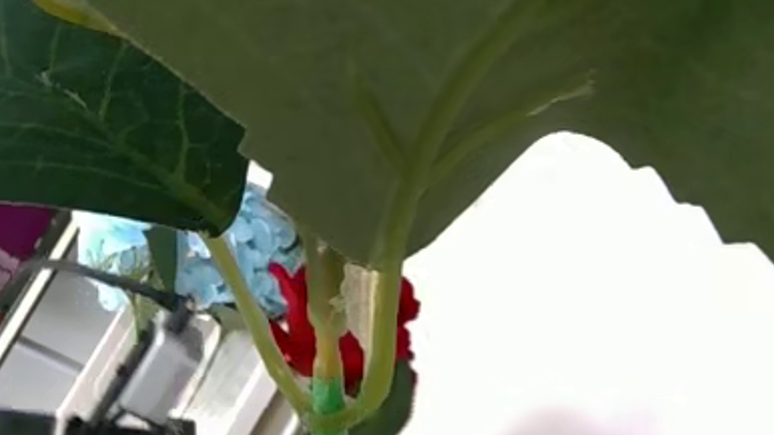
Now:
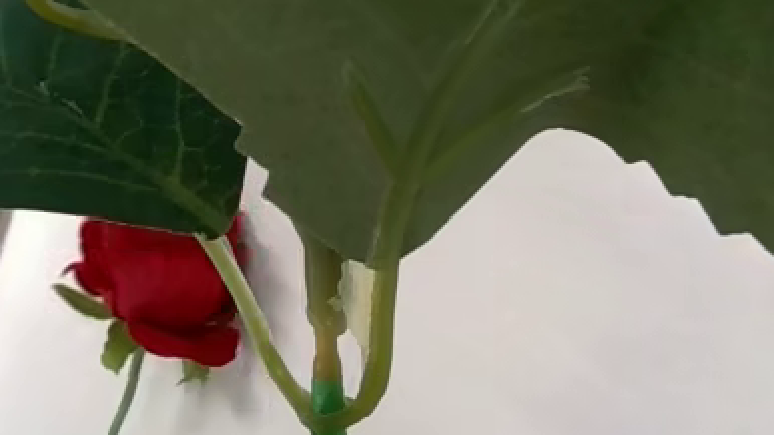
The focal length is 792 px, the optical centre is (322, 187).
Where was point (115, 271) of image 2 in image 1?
out of view
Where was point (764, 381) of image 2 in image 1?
out of view
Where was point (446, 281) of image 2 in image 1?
out of view
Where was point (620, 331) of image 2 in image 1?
out of view
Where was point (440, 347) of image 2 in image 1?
out of view
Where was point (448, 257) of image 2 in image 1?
out of view
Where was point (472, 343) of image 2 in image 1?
out of view
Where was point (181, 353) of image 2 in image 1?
out of view
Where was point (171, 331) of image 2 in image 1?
out of view
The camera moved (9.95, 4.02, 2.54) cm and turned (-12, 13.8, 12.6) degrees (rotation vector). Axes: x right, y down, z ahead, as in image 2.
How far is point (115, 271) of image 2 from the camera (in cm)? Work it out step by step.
Match in image 1: out of view, so can't triangulate
Depth by eye ≈ 33.7 cm
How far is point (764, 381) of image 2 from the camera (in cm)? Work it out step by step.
Match in image 1: out of view, so can't triangulate
Depth by eye ≈ 18.7 cm
